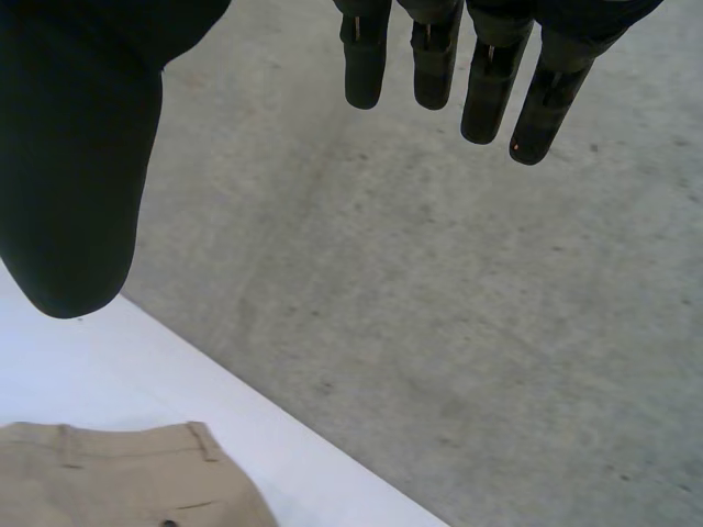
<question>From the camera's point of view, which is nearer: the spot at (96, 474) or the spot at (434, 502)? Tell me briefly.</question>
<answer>Should be the spot at (96, 474).</answer>
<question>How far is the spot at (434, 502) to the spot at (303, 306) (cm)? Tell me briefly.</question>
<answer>36.9 cm</answer>
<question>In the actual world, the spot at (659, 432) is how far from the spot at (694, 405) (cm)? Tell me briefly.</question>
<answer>About 5.8 cm, straight-line.</answer>
